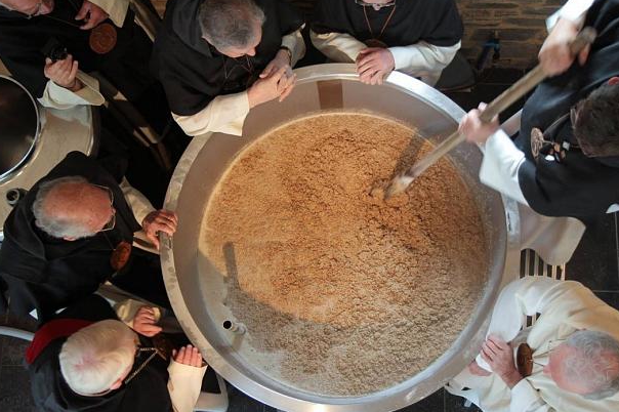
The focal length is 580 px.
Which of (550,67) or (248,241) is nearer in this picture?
(550,67)

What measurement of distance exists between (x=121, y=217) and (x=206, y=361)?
68 centimetres

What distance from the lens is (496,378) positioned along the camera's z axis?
7.93 ft

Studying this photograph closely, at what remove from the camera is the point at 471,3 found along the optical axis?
2766 millimetres

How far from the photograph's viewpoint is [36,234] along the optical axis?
2.14m

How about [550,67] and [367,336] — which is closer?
[550,67]

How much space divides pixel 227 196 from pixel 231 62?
2.57ft

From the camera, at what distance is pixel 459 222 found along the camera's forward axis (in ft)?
8.88

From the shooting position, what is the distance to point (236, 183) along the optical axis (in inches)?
115

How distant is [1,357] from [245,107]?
1897 mm

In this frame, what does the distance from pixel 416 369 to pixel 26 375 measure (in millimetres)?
2008

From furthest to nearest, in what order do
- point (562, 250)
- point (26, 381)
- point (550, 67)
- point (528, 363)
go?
point (26, 381), point (562, 250), point (528, 363), point (550, 67)

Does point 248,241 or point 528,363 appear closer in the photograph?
point 528,363

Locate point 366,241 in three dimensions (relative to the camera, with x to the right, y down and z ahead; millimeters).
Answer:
(269, 166, 2719)

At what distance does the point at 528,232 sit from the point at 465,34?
3.75ft

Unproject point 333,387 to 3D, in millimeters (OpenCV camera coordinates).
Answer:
(109, 811, 2594)

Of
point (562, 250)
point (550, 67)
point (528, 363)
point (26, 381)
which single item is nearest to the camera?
point (550, 67)

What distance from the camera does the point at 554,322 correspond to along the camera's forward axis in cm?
203

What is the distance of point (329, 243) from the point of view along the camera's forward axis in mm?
2751

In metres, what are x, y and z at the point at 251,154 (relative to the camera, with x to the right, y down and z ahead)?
(-0.29, -0.26, 2.95)

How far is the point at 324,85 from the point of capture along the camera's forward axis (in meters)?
2.66

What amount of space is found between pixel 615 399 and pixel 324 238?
54.3 inches

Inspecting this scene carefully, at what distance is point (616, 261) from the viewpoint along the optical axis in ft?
9.69
